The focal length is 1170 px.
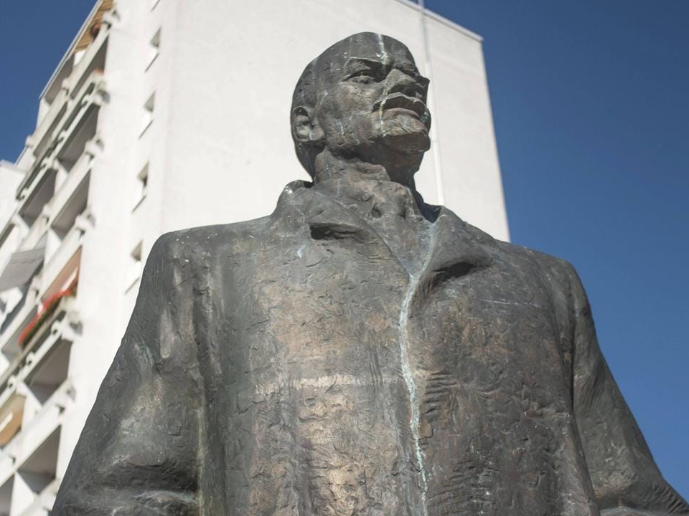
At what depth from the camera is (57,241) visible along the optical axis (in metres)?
26.7

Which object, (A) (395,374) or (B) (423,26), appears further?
(B) (423,26)

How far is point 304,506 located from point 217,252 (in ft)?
2.92

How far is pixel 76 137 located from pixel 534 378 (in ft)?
81.1

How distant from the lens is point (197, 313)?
3.32 m

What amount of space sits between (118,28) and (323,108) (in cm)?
2386

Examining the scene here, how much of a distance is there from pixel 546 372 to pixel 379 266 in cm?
54

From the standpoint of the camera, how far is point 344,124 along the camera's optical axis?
12.3 feet

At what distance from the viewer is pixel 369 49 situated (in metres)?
3.81

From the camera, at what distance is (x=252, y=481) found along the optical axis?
9.62ft

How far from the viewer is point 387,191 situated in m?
3.64

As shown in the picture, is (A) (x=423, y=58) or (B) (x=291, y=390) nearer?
(B) (x=291, y=390)

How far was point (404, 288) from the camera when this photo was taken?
127 inches

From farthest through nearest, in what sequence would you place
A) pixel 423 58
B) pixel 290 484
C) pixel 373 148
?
pixel 423 58
pixel 373 148
pixel 290 484

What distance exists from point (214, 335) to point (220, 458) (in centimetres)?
36

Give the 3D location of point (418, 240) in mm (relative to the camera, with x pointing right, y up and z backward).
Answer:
(220, 53, -3509)

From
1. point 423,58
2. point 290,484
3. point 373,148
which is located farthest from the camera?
point 423,58

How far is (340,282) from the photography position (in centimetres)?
322

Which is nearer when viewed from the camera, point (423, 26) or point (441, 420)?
point (441, 420)

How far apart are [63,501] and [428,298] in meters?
1.11

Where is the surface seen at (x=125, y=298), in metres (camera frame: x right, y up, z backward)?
(-4.13, -0.76, -22.01)

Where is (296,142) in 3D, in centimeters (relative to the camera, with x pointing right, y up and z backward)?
(-16, 39, -396)

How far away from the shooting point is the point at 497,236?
25058 mm
